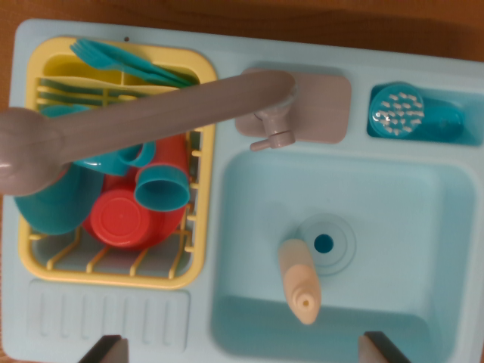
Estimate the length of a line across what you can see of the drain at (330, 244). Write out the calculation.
Real span ≈ 5.7 cm
Edge pixels: (314, 216), (344, 268)
Apparent span = sqrt((344 - 314)^2 + (268 - 216)^2) = 60 px
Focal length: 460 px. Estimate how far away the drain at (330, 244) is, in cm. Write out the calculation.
Depth = focal length * real span / apparent span = 460 * 5.7 / 60 = 43.7 cm
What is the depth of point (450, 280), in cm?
40.1
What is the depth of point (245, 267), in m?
0.43
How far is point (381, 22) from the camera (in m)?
0.44
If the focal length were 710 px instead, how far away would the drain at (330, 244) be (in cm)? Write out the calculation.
Depth = focal length * real span / apparent span = 710 * 5.7 / 60 = 67.5 cm
